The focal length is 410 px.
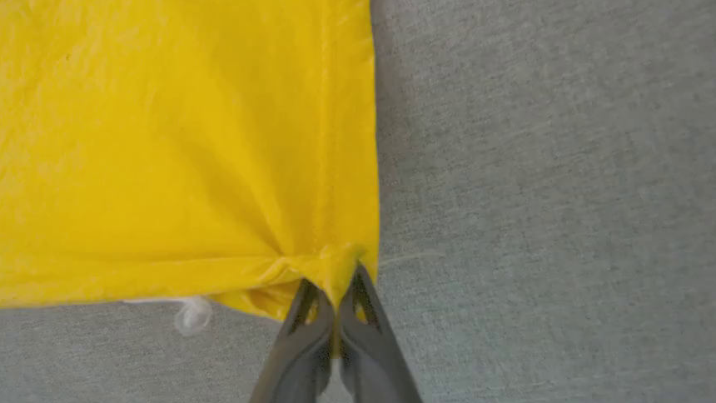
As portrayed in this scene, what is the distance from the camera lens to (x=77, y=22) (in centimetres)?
17.2

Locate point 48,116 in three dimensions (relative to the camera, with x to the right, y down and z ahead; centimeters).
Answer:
(-13.7, -3.8, 17.4)

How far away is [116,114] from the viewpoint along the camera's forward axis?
16.3 centimetres

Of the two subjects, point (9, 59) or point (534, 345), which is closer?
point (534, 345)

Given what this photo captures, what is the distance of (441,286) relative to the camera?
13.3 centimetres

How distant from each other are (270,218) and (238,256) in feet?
0.064

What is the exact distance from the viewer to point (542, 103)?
123 millimetres

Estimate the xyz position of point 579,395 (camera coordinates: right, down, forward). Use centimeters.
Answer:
(6.6, 5.8, 12.2)

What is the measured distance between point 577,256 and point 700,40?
6.6cm

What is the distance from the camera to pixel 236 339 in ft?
0.516

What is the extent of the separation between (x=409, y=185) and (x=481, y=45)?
48 mm

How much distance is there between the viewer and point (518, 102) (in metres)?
0.125

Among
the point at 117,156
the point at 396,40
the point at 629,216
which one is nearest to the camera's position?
the point at 629,216

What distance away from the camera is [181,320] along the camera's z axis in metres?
0.165

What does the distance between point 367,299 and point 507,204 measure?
0.204 feet

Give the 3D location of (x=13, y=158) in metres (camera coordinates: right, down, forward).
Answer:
(-0.159, -0.020, 0.179)

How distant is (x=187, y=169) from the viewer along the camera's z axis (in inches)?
5.92

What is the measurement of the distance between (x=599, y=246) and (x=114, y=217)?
17.2 centimetres

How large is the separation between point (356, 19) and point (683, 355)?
0.138 m

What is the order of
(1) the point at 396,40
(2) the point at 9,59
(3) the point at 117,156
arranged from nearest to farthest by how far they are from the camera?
(1) the point at 396,40
(3) the point at 117,156
(2) the point at 9,59

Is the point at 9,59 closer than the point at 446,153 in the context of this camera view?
No

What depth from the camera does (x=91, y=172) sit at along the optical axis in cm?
16.5

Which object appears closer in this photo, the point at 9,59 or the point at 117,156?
the point at 117,156
